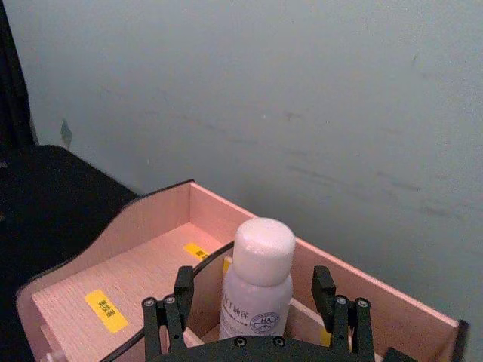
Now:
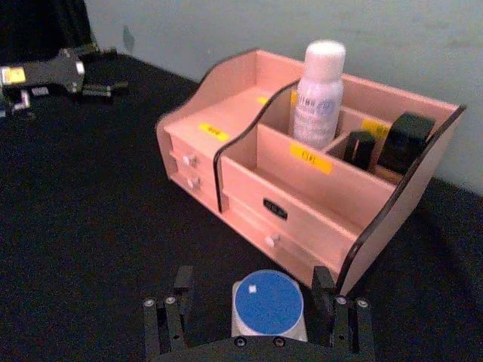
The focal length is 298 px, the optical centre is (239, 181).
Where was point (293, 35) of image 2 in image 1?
[240, 164]
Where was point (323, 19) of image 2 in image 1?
[274, 153]
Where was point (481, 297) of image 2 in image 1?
out of view
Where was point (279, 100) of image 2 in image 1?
[205, 273]
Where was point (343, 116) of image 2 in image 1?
[293, 315]
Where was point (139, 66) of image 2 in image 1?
[72, 164]
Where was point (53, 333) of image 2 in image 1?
out of view
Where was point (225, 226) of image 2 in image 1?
out of view
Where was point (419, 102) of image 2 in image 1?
[400, 302]
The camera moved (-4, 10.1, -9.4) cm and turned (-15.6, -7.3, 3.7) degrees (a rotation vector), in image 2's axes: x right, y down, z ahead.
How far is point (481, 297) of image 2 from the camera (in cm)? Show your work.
In image 1: out of view, so can't triangulate
Depth ≈ 28.0 cm
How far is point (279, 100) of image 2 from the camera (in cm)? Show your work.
In image 1: (205, 273)
Lens distortion: small
Without the rotation = (205, 273) rotated by (15.6, 7.3, -3.7) degrees = (247, 189)
Disparity in y = 189 − 100 = 89 px
Pixels from centre = 189 − 181 = 8 px
Depth = (focal length × move down − pixels from centre × move ahead) / disparity = (298 × 10.1 − 8 × (-9.4)) / 89 = (3009.8 − (-75.2)) / 89 = 3085 / 89 = 34.7 cm
